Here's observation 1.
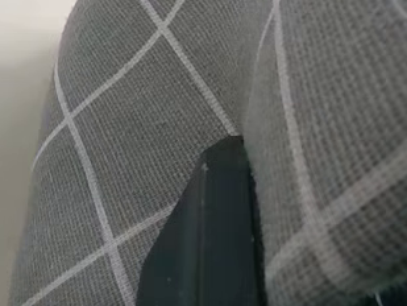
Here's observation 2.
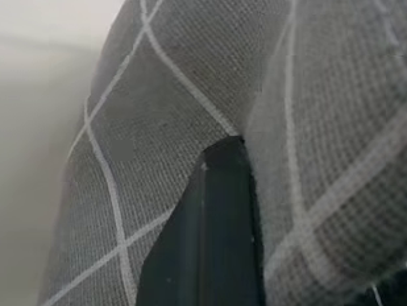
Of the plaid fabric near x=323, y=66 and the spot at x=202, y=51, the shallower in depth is the plaid fabric near x=323, y=66.
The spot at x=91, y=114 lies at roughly 5.6 inches from the camera.
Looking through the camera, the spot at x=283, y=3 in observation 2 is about 3.3 inches away.
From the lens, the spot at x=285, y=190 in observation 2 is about 2.5 inches away.
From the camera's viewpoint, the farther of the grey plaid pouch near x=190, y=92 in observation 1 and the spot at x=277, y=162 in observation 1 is the grey plaid pouch near x=190, y=92 in observation 1.
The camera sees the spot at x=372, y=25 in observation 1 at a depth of 2.4 inches.
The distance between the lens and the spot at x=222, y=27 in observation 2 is 3.9 inches.
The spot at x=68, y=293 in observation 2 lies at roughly 4.3 inches from the camera.
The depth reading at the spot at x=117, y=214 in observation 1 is 4.1 inches.
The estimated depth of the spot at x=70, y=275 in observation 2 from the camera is 4.5 inches.
